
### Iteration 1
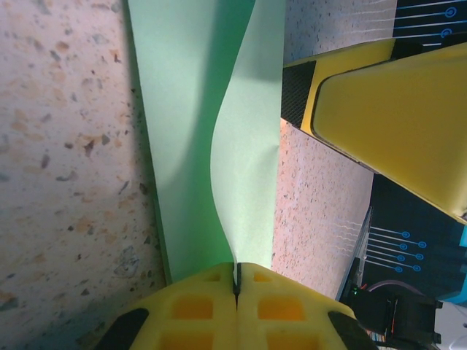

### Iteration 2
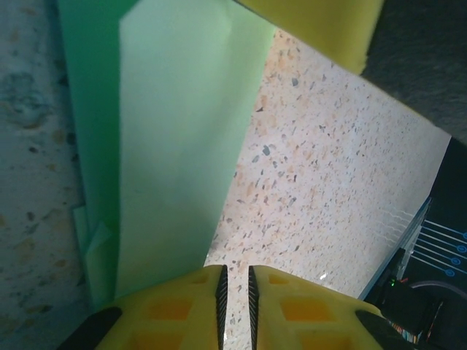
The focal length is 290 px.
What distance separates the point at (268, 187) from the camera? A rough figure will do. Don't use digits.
Four inches.

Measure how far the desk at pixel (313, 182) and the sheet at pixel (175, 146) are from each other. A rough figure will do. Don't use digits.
Four inches.

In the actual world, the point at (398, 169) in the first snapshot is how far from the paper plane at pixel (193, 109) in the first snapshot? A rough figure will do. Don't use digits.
Two inches.

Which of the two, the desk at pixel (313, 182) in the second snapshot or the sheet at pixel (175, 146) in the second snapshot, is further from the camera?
The desk.

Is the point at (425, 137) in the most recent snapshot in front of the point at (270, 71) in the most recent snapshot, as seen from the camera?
No.

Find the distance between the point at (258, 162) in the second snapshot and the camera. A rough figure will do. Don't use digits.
Four inches.

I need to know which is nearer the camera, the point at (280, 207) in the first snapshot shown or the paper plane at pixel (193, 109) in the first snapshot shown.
The paper plane at pixel (193, 109) in the first snapshot shown.

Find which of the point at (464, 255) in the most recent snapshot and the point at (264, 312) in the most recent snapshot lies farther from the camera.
The point at (464, 255) in the most recent snapshot.

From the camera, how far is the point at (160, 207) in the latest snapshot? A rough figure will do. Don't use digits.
Three inches.

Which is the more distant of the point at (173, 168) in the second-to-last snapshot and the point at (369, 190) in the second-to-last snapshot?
The point at (369, 190) in the second-to-last snapshot.

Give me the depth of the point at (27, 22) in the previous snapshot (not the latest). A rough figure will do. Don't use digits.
Two inches.

